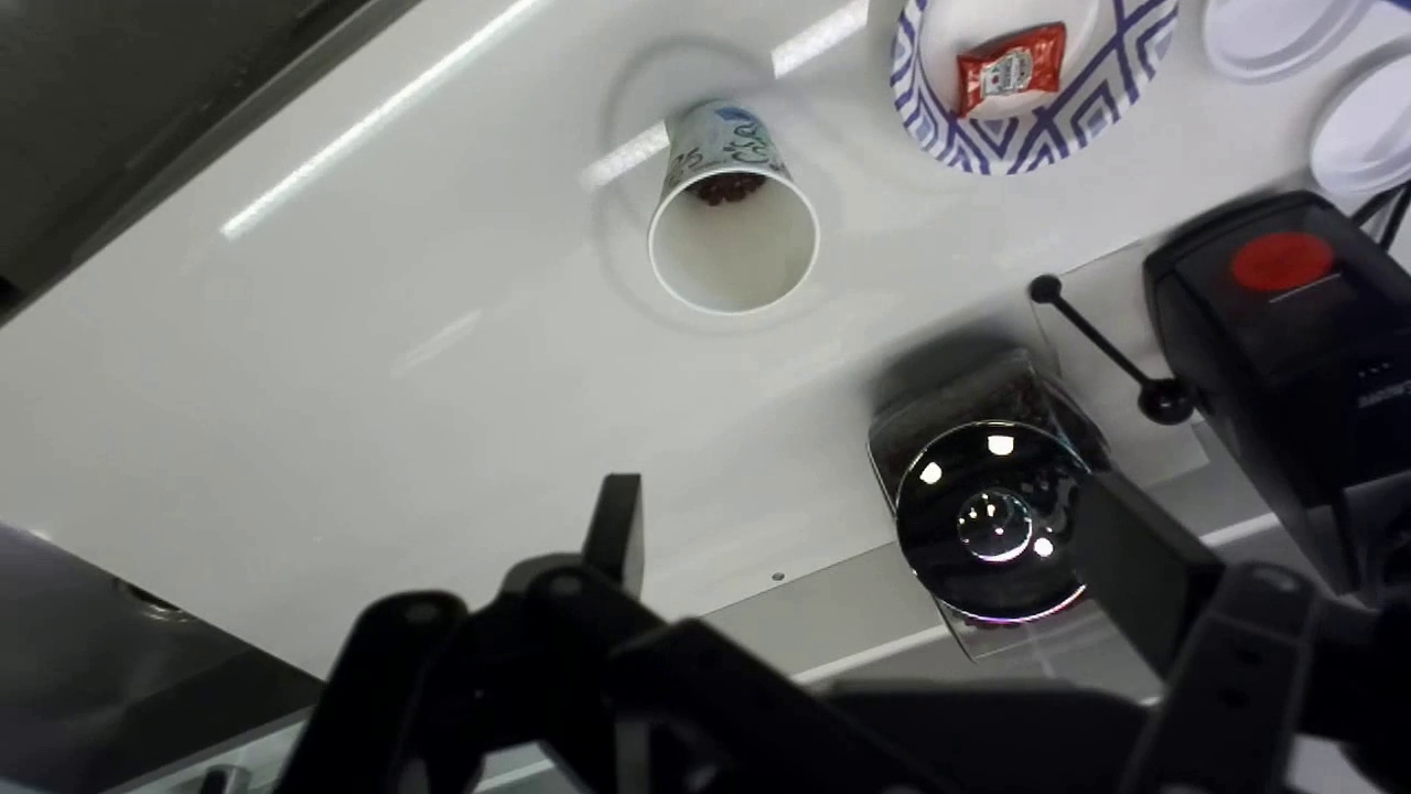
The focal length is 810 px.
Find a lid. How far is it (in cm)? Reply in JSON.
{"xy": [1271, 36], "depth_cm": 45.7}
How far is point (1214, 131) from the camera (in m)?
0.498
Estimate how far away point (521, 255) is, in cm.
53.6
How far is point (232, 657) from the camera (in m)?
1.735
